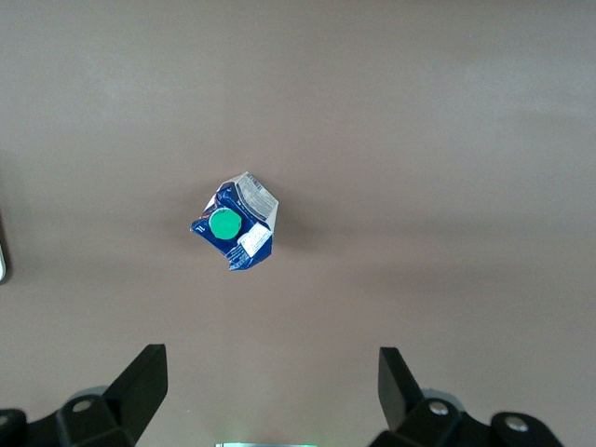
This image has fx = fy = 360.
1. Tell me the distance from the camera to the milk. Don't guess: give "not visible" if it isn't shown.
0.384 m
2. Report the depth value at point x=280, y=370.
0.646 m
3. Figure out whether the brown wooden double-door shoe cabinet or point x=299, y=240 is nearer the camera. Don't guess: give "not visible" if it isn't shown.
not visible
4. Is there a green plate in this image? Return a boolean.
false
